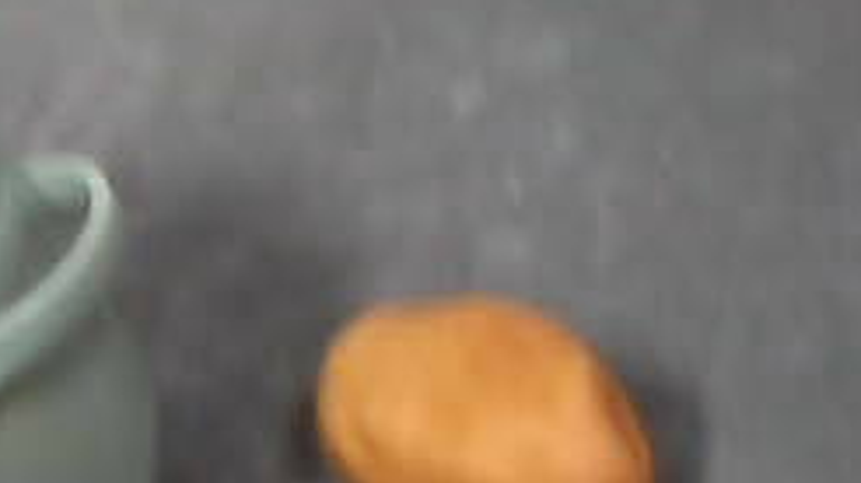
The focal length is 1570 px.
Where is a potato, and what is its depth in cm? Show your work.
Pixel: (491, 432)
Edges: (315, 382), (657, 473)
Apparent span = sqrt((657 - 315)^2 + (473 - 382)^2) = 354 px
True span: about 8.6 cm
Distance = focal length * true span / apparent span = 1570 * 8.6 / 354 = 38.1 cm
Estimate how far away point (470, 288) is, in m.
0.479
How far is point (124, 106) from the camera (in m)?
0.647
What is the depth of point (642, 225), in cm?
47.1
